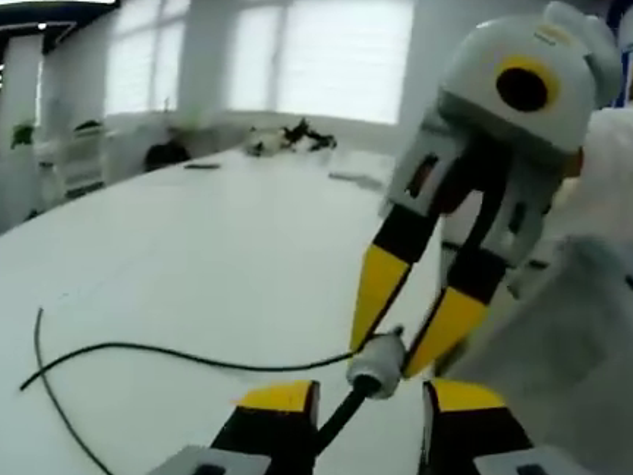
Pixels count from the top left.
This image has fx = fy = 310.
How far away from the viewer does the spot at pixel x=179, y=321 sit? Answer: 42.1 cm.
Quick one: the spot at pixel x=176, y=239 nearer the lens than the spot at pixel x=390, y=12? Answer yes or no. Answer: Yes.
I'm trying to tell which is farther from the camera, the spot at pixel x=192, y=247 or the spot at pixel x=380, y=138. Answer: The spot at pixel x=380, y=138.
